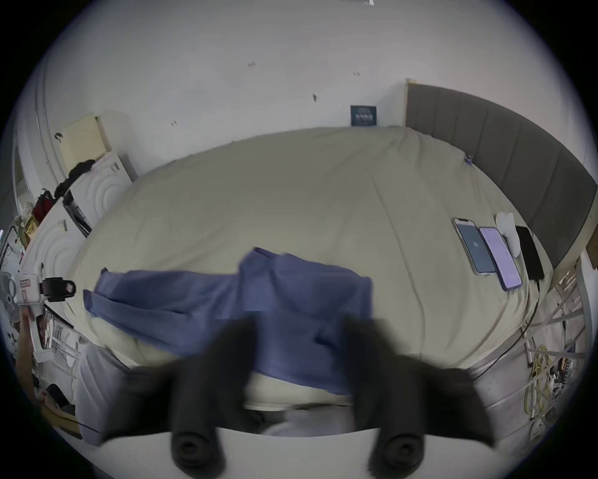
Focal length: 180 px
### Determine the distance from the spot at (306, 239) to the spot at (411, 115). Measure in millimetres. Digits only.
1203

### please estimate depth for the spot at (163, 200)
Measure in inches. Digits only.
21.6

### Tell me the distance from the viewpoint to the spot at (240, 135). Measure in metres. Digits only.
1.003

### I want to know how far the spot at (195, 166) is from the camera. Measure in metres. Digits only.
0.754

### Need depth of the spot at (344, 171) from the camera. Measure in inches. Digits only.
18.9

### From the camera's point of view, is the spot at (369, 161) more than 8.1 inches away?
yes

